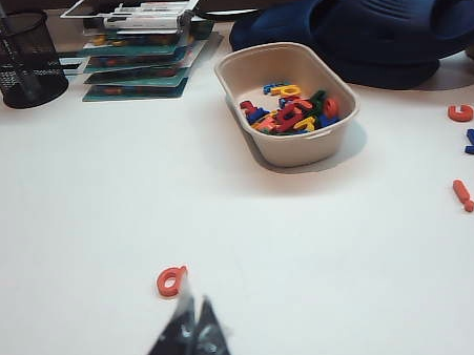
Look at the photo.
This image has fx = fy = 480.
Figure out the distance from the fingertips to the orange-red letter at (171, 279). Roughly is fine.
281 mm
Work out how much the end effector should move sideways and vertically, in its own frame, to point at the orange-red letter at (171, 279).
47 mm to the left / 207 mm down
